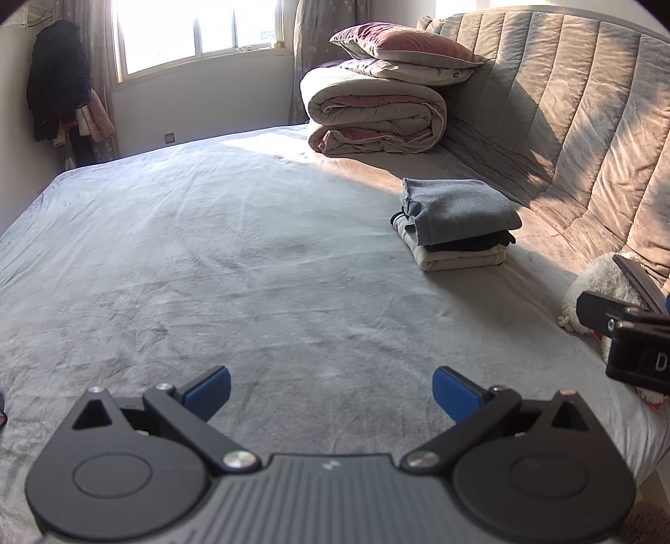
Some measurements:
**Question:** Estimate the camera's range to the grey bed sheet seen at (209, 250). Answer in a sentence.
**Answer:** From the lens, the grey bed sheet seen at (209, 250) is about 60.1 cm away.

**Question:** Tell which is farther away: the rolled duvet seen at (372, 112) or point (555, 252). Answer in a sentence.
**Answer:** Given the rolled duvet seen at (372, 112) and point (555, 252), the farther one from the lens is the rolled duvet seen at (372, 112).

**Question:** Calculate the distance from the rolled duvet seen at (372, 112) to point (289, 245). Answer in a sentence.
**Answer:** The distance separating the rolled duvet seen at (372, 112) and point (289, 245) is roughly 67.2 cm.

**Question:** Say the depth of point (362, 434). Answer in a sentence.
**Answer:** The depth of point (362, 434) is 32.2 cm.

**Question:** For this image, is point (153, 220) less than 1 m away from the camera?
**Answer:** yes

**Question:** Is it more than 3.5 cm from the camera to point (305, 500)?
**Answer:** yes

